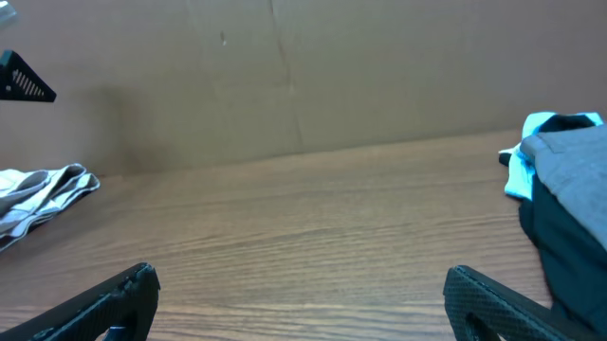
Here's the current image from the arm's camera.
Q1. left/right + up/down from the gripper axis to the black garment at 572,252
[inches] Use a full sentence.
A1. The sideways and vertical offset from the gripper's axis to the black garment at 572,252 is 9.6 in to the right and 4.4 in down.

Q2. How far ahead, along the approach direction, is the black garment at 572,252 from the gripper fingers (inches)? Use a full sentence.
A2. The gripper's remaining advance to be level with the black garment at 572,252 is 5.9 in.

